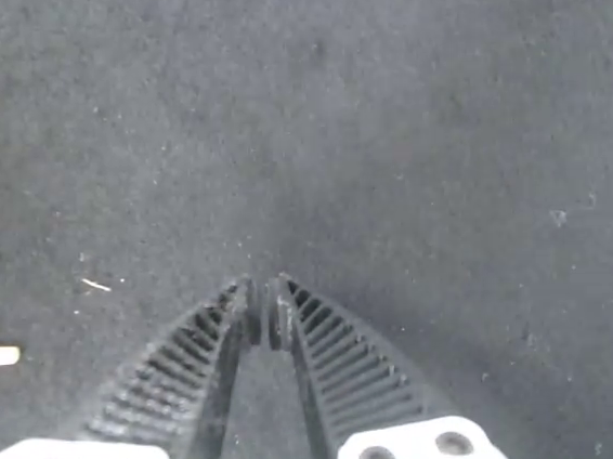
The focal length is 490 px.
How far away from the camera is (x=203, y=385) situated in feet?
0.29

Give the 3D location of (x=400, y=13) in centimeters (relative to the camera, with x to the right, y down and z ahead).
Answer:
(2.7, -6.3, 14.4)

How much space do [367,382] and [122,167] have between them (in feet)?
0.30

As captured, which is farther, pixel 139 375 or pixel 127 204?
pixel 127 204

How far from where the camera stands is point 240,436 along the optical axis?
0.14m

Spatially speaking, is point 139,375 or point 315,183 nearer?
point 139,375

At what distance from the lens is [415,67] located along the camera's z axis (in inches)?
5.66

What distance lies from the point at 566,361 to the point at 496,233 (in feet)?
0.13

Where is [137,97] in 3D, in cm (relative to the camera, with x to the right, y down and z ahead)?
(-4.9, -3.8, 14.1)

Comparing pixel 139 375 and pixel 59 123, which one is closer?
pixel 139 375

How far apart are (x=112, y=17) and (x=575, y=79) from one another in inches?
5.36

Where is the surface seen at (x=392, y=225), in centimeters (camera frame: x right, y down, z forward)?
(2.5, -0.1, 14.1)

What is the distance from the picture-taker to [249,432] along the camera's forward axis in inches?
5.36

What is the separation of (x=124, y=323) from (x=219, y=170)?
5.0 cm

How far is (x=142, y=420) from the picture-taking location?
0.08 metres

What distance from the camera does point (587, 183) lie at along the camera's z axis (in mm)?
143

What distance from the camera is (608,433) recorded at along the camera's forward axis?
0.459 ft

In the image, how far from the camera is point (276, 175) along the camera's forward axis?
0.463 ft

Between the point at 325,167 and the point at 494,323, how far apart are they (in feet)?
0.21

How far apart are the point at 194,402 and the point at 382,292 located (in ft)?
0.23

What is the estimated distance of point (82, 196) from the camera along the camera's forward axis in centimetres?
13.9
